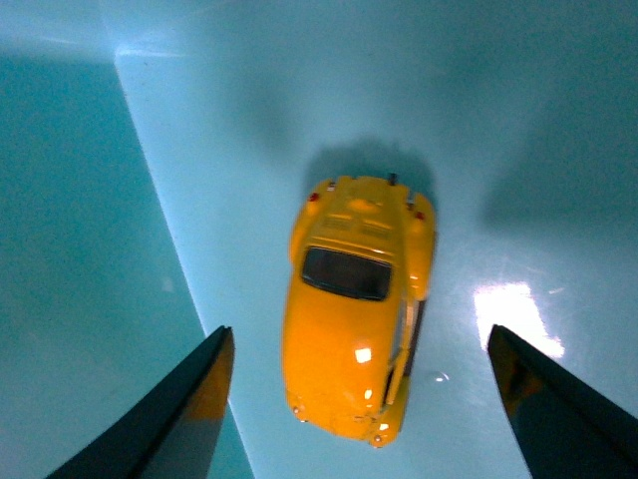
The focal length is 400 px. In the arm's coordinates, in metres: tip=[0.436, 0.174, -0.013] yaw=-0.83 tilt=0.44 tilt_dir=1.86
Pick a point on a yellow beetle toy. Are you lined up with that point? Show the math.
Yellow beetle toy: at (357, 304)
Spot straight below the gripper: (365, 309)
Error right in the image ≈ -0.002 m
Error up in the image ≈ 0.001 m
Image right, in the arm's axes = (cos(yaw), sin(yaw)) = (cos(-0.83), sin(-0.83)) = (0.675, -0.738)
Image up, in the arm's axes = (-sin(yaw), cos(yaw)) = (0.738, 0.675)
Move = error right × image right + error up × image up = -0.002 × (0.675, -0.738) + 0.001 × (0.738, 0.675) = (-0.001, 0.002) m
Target = tip + move = (0.436, 0.174) + (-0.001, 0.002) = (0.435, 0.176) m
Distance to move = √((-0.001)² + 0.002²) = 0.002 m
Lined up (within 0.02 m)? 0.002 < 0.02, so yes
